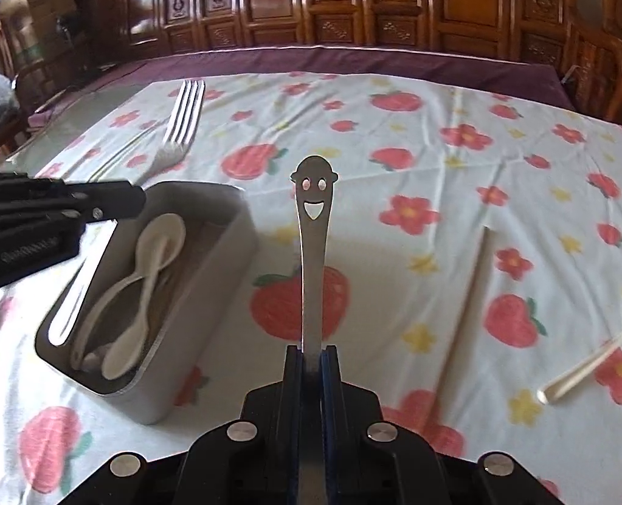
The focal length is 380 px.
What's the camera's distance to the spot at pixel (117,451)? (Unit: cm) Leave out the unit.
22.0
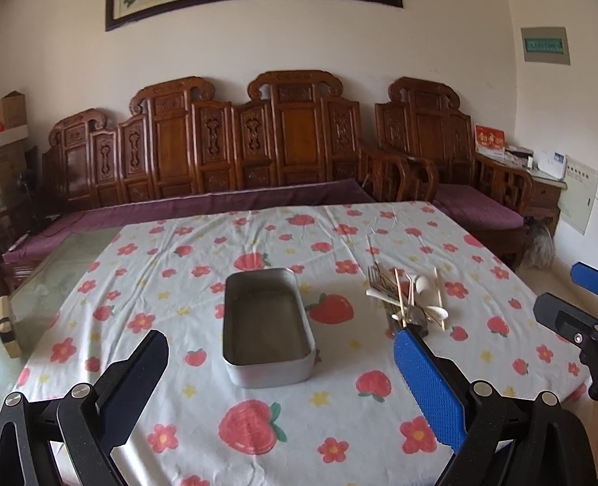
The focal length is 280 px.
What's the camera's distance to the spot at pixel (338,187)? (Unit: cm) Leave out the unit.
140.7
